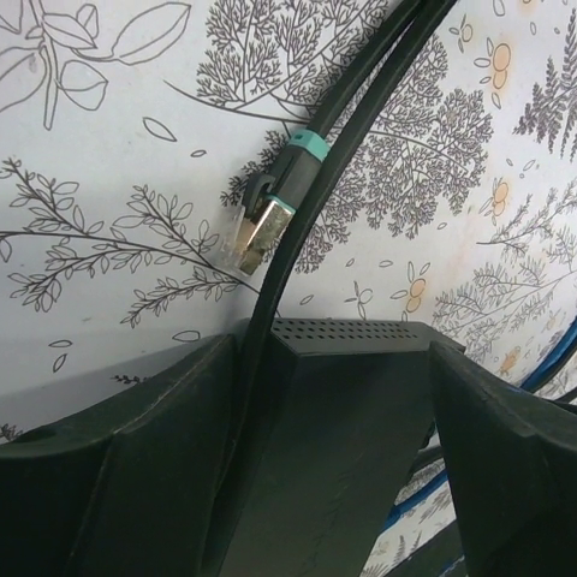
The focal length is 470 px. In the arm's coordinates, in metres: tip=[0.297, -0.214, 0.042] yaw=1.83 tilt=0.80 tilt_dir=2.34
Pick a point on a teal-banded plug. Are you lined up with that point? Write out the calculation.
Teal-banded plug: at (275, 192)
Spot straight below the gripper: (332, 349)
Gap right in the picture ≈ -0.007 m
Gap up in the picture ≈ 0.048 m
Picture right, in the arm's axes = (cos(yaw), sin(yaw)) = (cos(1.83), sin(1.83)) = (-0.256, 0.967)
Picture up, in the arm's axes = (-sin(yaw), cos(yaw)) = (-0.967, -0.256)
Move = gap right * picture right + gap up * picture up = -0.007 * (-0.256, 0.967) + 0.048 * (-0.967, -0.256) = (-0.045, -0.019) m
Target = tip + move = (0.297, -0.214) + (-0.045, -0.019) = (0.252, -0.233) m
Length of the move = sqrt((-0.045)^2 + (-0.019)^2) = 0.049 m
Lined up (within 0.02 m)? 0.049 >= 0.02, so no
